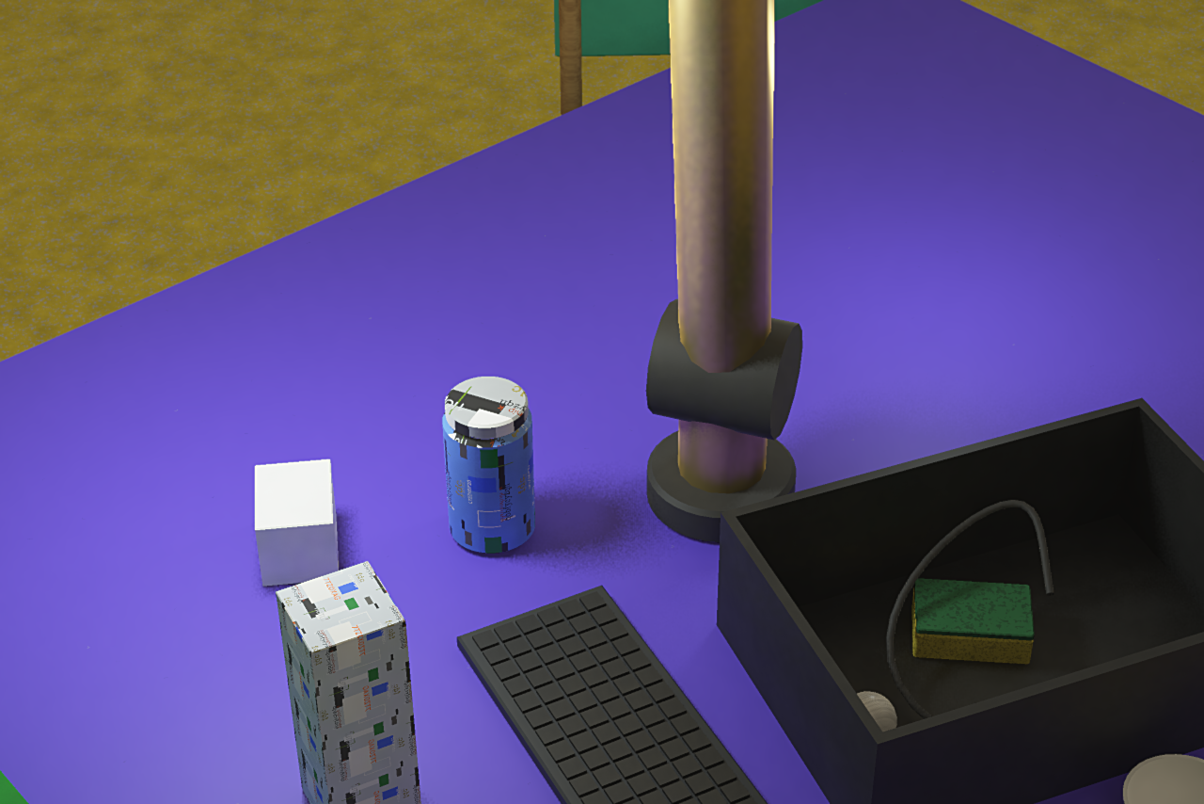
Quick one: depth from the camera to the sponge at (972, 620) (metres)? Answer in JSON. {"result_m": 1.7}
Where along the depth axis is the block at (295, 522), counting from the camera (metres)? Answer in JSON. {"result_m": 1.7}
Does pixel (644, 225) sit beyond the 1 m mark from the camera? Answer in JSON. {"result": true}
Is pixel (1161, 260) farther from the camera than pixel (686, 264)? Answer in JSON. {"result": true}
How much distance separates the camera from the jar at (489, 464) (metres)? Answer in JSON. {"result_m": 1.7}
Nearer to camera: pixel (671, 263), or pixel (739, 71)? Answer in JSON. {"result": "pixel (739, 71)"}
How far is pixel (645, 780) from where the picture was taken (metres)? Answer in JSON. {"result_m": 1.6}
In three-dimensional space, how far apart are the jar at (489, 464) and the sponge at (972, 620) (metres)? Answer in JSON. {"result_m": 0.4}
